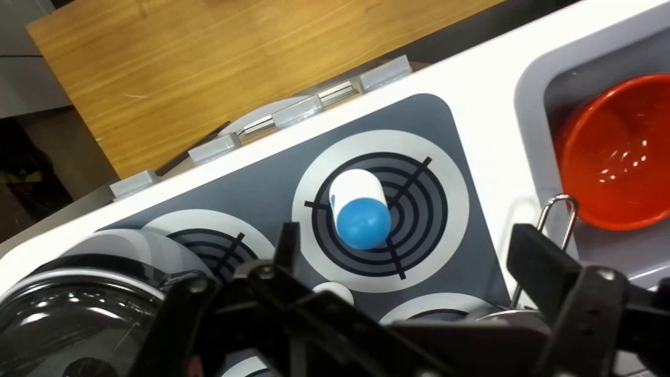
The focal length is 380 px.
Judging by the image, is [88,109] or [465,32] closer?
[465,32]

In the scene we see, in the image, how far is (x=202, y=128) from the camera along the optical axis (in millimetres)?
754

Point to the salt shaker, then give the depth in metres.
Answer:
(361, 209), 0.197 metres

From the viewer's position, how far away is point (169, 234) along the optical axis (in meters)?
0.260

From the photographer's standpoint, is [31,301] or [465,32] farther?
[465,32]

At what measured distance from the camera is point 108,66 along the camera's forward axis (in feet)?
2.336

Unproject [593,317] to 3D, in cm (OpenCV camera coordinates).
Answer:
(6.1, 3.0, 9.0)

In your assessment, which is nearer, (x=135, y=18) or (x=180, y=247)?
(x=180, y=247)

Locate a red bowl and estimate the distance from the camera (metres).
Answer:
(623, 157), 0.301 metres

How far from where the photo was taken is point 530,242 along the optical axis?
143mm

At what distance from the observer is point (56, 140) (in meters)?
0.914

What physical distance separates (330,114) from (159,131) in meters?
0.627

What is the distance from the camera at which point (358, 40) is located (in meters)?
0.697

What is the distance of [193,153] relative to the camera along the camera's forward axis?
296mm

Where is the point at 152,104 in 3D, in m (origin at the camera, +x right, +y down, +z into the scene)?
(-0.351, -0.164, 0.737)

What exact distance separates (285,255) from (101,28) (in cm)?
75.7

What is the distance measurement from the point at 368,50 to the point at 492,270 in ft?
1.761

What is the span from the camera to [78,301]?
204 mm

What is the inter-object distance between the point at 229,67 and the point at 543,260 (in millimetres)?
687
